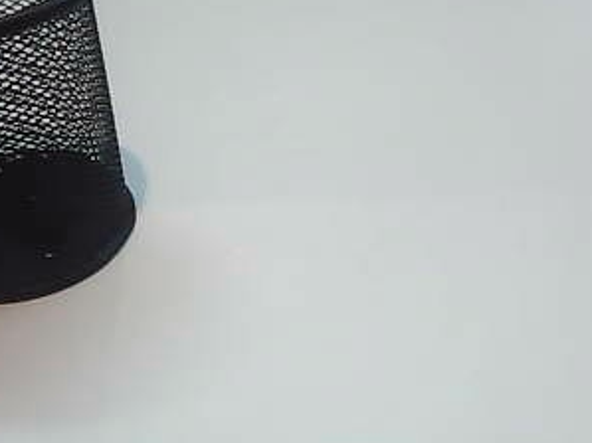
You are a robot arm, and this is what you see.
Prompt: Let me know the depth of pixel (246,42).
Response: 0.441 m

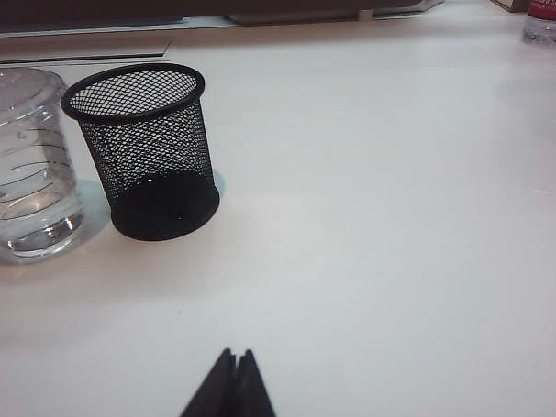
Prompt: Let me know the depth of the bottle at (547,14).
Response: 0.577 m

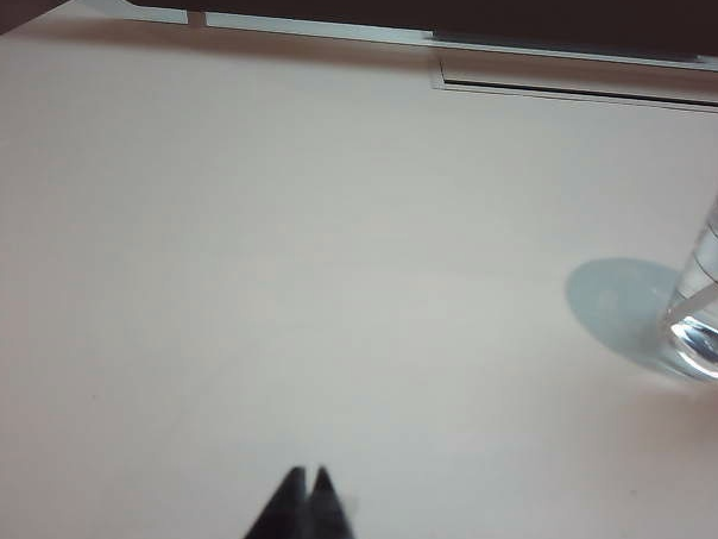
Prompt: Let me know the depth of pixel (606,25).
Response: 0.692 m

